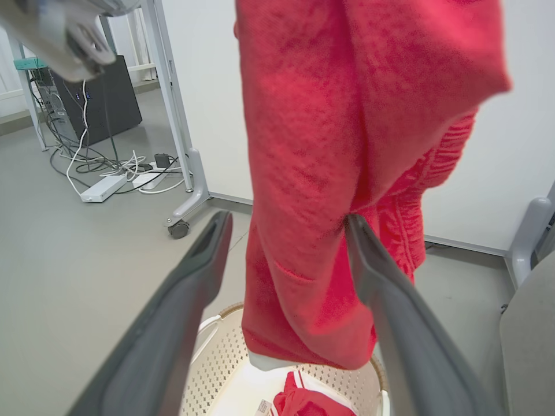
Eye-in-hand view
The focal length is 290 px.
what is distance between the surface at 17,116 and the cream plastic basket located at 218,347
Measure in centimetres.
266.6cm
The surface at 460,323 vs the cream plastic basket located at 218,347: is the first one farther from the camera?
yes
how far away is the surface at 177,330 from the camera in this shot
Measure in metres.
0.066m
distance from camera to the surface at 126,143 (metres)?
1.800m
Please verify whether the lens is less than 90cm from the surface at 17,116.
no
